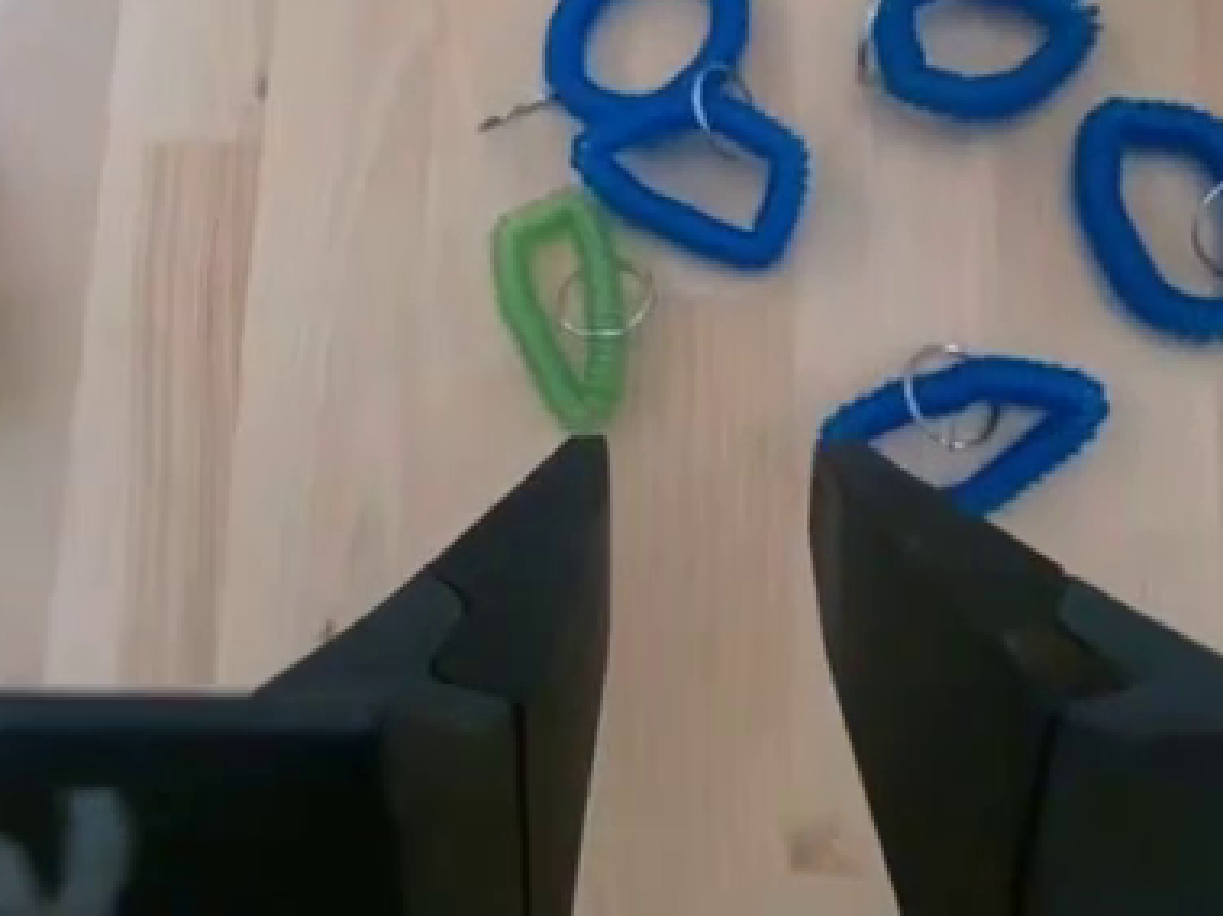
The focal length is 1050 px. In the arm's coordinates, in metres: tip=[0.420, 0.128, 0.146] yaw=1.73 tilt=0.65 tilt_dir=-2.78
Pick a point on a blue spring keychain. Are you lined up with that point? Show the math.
Blue spring keychain: pixel (1160, 127)
Spot straight below the gripper: (745, 578)
Error right in the picture: about 0.101 m
Error up in the picture: about 0.103 m
Picture right, in the arm's axes = (cos(yaw), sin(yaw)) = (cos(1.73), sin(1.73)) = (-0.159, 0.987)
Picture up, in the arm's axes = (-sin(yaw), cos(yaw)) = (-0.987, -0.159)
Move = error right * picture right + error up * picture up = 0.101 * (-0.159, 0.987) + 0.103 * (-0.987, -0.159) = (-0.118, 0.083) m
New position = tip + move = (0.420, 0.128) + (-0.118, 0.083) = (0.302, 0.211) m
Length of the move = sqrt((-0.118)^2 + 0.083^2) = 0.144 m
Lined up (within 0.02 m)? 0.144 >= 0.02, so no
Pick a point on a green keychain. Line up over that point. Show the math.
Green keychain: pixel (563, 220)
Spot straight below the gripper: (745, 578)
Error right in the picture: about -0.043 m
Error up in the picture: about 0.088 m
Picture right, in the arm's axes = (cos(yaw), sin(yaw)) = (cos(1.73), sin(1.73)) = (-0.159, 0.987)
Picture up, in the arm's axes = (-sin(yaw), cos(yaw)) = (-0.987, -0.159)
Move = error right * picture right + error up * picture up = -0.043 * (-0.159, 0.987) + 0.088 * (-0.987, -0.159) = (-0.080, -0.056) m
New position = tip + move = (0.420, 0.128) + (-0.080, -0.056) = (0.340, 0.072) m
Length of the move = sqrt((-0.080)^2 + (-0.056)^2) = 0.098 m
Lined up before moving (within 0.02 m)? 0.098 >= 0.02, so no
